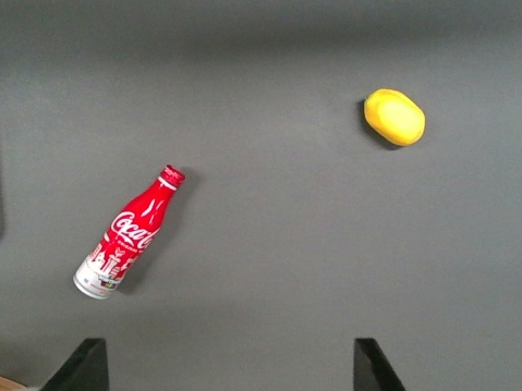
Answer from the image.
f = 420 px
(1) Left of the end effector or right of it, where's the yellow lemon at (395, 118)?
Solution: Right, no doubt.
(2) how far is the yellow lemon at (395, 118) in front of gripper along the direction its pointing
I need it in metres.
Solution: Roughly 0.374 m ahead of the tips.
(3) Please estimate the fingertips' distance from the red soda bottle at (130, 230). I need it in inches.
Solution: Distance is 15.3 in.
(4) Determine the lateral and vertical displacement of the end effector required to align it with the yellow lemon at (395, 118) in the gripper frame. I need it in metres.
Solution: It's 0.182 m to the right and 0.109 m up in the gripper's frame.
